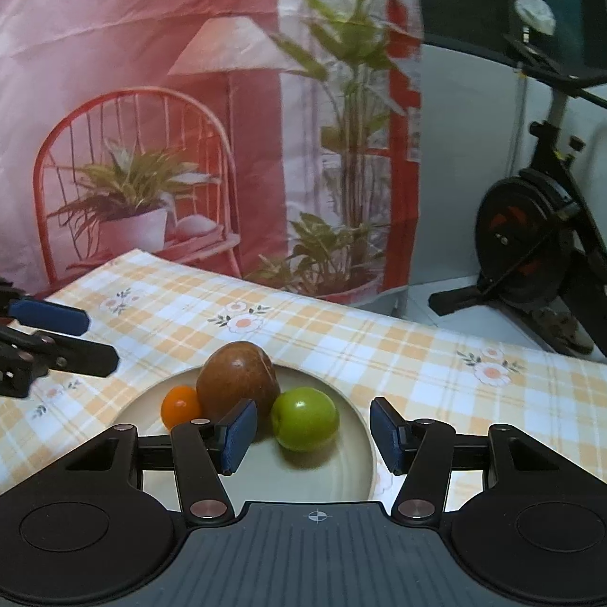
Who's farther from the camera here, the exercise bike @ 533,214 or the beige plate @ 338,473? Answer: the exercise bike
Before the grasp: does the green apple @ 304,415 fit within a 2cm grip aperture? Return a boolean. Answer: false
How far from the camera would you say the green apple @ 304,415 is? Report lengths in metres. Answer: 0.224m
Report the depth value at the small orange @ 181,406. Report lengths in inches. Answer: 9.6in
